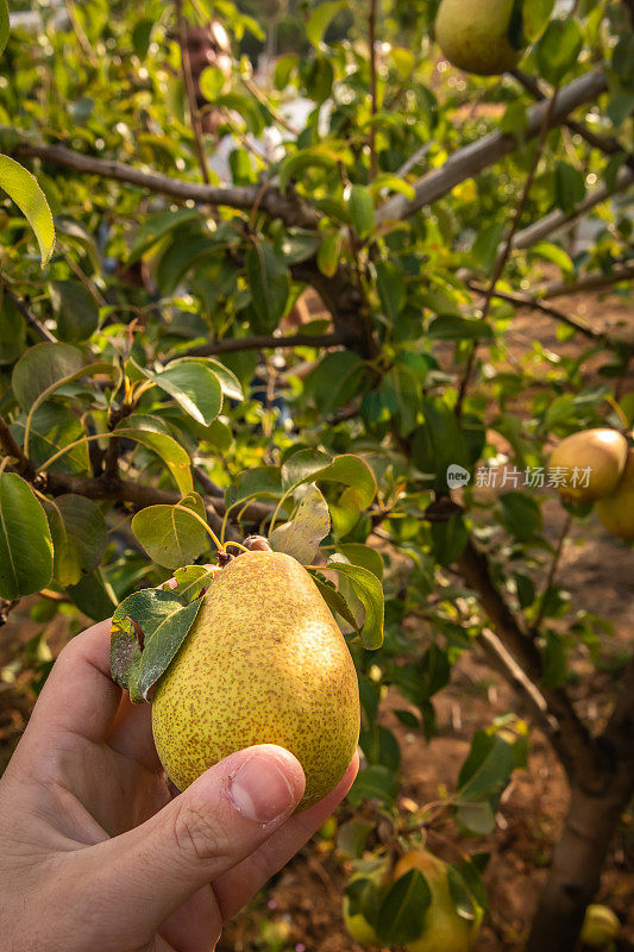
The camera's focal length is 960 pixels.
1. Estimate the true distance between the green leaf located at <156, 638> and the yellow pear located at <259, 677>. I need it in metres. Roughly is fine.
Just about 0.04 m.
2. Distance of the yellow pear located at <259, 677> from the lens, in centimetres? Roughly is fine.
33 cm or so.
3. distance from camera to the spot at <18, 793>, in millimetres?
I'd estimate 374 mm.
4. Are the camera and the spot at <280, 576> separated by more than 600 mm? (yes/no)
no
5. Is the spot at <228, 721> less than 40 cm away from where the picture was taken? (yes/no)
yes
